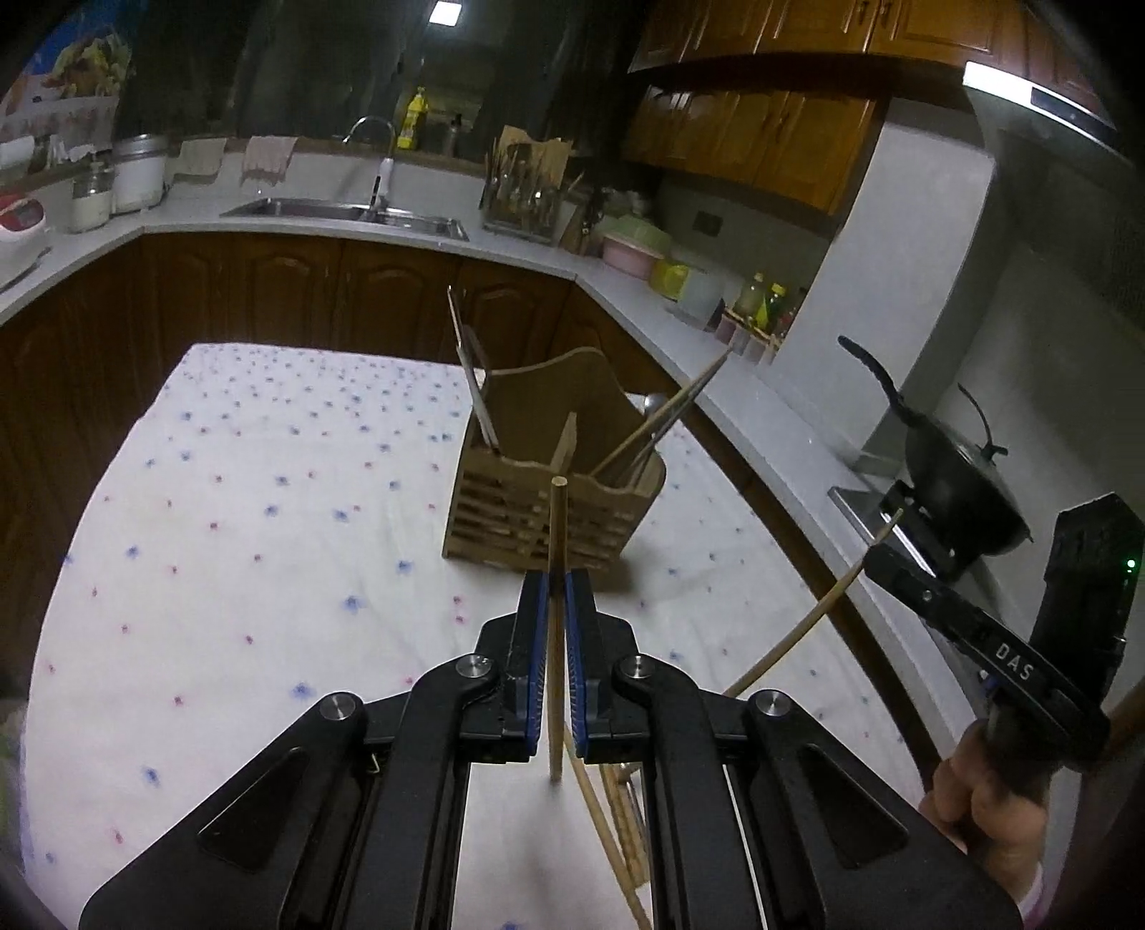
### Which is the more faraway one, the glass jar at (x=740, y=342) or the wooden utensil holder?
The glass jar.

